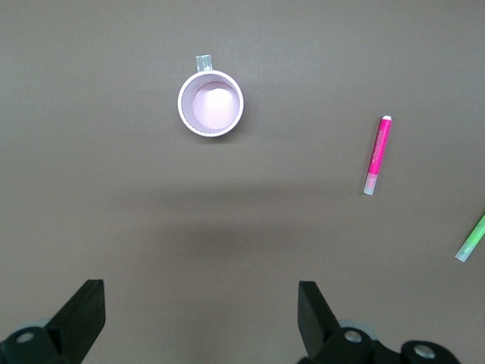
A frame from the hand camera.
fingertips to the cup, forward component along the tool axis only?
38.3 cm.
